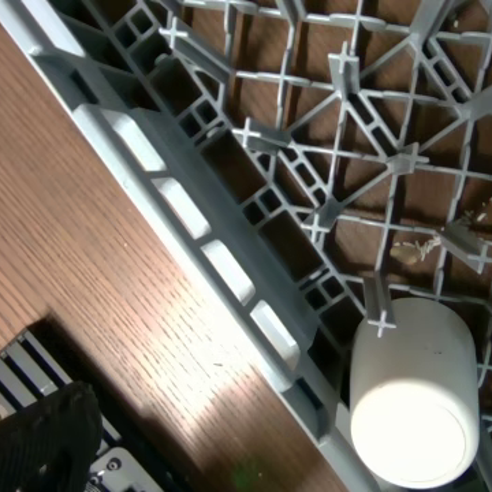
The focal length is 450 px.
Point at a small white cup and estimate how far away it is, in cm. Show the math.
Location: (413, 366)
Opposite edges: (350, 395), (476, 391)
Size in pixels = sqrt((476 - 350)^2 + (395 - 391)^2) = 126 px
Actual size ≈ 5.9 cm
Depth = focal length * actual size / size in pixels = 450 * 5.9 / 126 = 21.1 cm
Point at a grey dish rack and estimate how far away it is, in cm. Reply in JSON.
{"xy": [140, 74], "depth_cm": 27.1}
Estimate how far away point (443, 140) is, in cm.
26.7
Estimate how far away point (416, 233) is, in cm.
28.8
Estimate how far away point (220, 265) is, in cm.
23.3
